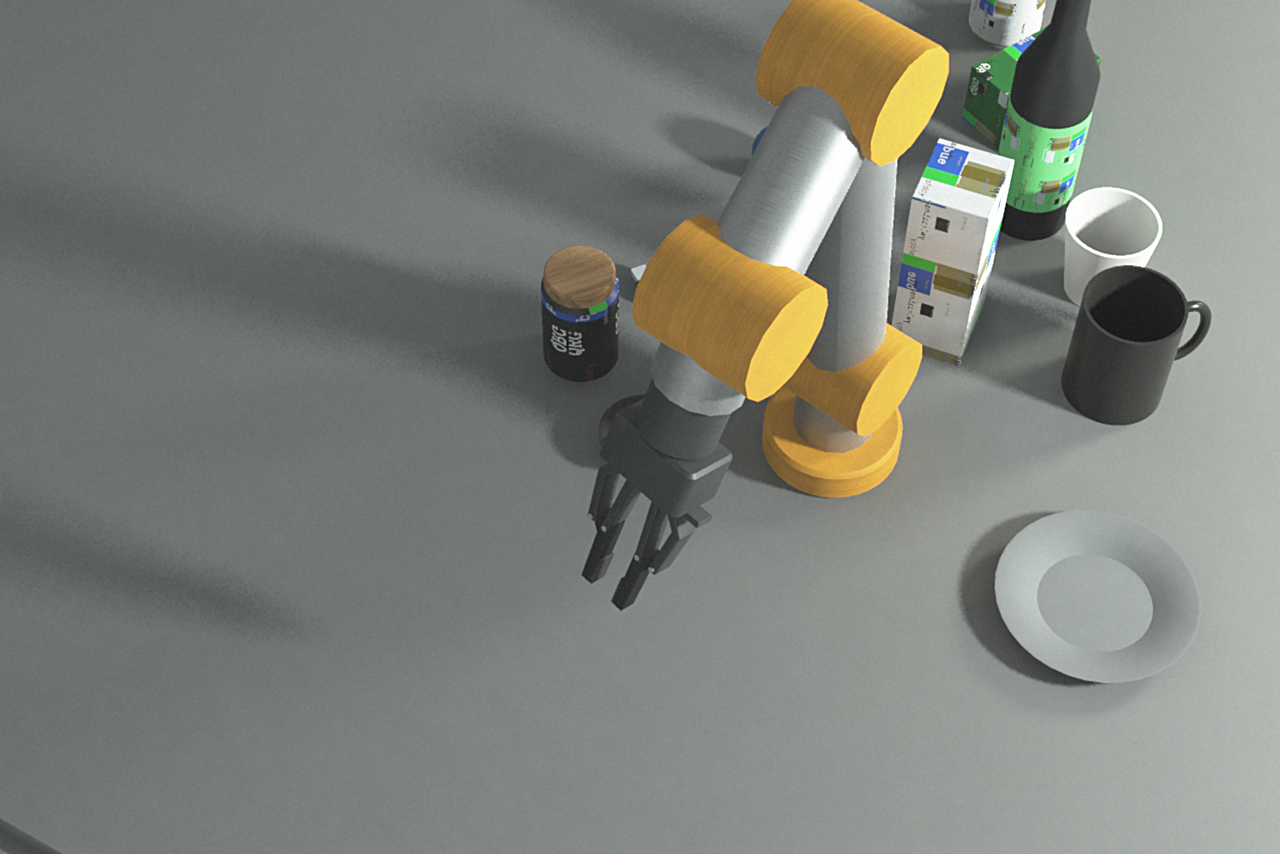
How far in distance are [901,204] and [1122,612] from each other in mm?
493

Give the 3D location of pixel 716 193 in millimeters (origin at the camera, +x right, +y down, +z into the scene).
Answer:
(75, -228, 2099)

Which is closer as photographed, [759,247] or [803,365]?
[759,247]

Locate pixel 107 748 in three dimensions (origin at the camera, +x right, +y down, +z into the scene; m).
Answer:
(-0.427, 0.258, 1.724)

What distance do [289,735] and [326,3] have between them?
0.872 m

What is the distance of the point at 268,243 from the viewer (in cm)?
205.3

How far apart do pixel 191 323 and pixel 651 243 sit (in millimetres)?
439

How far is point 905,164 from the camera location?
212.5cm

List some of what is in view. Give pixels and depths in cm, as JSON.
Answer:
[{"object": "cup", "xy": [1107, 234], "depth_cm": 201.9}, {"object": "mug", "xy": [1122, 367], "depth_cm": 186.6}]

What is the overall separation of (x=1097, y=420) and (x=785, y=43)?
598mm

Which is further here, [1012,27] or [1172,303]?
[1012,27]

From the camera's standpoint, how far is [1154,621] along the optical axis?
180.0cm

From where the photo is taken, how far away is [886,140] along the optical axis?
1497mm

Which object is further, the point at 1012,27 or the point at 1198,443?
the point at 1012,27

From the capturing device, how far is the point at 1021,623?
178.8cm

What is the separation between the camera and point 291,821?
1.687 m

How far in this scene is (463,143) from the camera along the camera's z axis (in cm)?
213.6

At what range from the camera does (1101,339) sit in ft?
6.085
